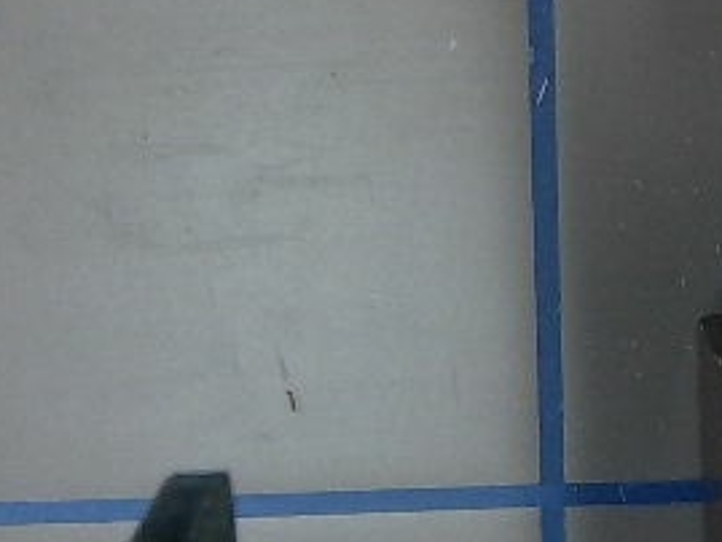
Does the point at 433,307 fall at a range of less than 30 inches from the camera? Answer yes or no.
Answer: Yes
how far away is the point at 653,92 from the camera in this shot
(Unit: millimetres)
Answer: 455 millimetres.
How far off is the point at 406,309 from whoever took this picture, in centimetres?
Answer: Approximately 48.9 centimetres.
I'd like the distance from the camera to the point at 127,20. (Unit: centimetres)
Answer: It's 47.2 centimetres away.
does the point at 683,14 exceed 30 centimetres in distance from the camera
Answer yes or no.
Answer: Yes
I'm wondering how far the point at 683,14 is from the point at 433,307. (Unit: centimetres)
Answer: Roughly 14.6 centimetres in a straight line.
